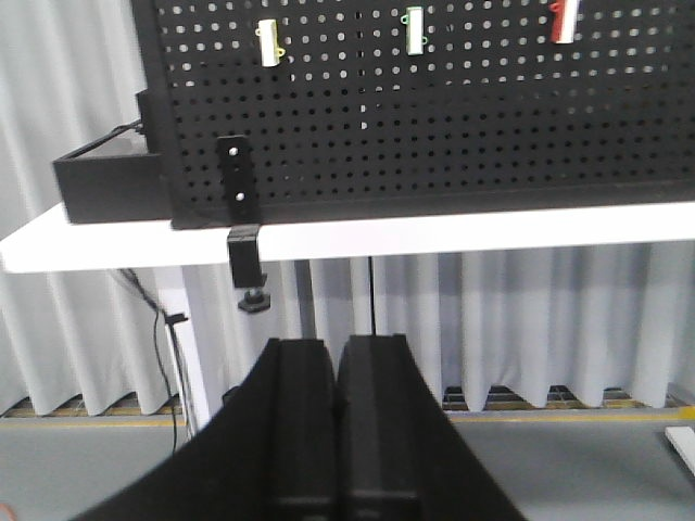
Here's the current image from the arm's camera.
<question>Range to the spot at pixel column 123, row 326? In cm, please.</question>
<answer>142.8 cm</answer>
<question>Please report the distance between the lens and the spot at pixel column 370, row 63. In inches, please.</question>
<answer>19.2 in</answer>
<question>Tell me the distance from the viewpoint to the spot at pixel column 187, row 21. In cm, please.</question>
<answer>48.3 cm</answer>
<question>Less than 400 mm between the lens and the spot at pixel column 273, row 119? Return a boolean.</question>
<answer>false</answer>
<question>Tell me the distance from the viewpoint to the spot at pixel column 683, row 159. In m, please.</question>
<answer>0.512 m</answer>
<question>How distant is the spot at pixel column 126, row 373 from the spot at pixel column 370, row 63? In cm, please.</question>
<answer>136.7 cm</answer>
